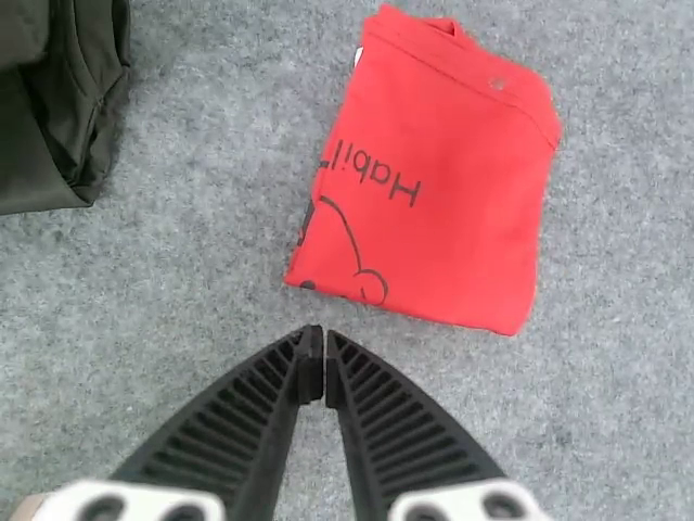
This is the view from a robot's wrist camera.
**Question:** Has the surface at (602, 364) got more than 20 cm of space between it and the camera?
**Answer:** yep

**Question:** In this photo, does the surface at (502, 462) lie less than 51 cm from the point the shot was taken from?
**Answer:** yep

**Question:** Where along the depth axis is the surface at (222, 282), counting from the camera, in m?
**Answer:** 0.285 m

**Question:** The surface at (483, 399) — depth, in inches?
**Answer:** 13.1 in

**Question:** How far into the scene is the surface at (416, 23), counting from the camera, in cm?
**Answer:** 27.7 cm

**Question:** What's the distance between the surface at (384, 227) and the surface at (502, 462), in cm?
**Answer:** 18.6 cm

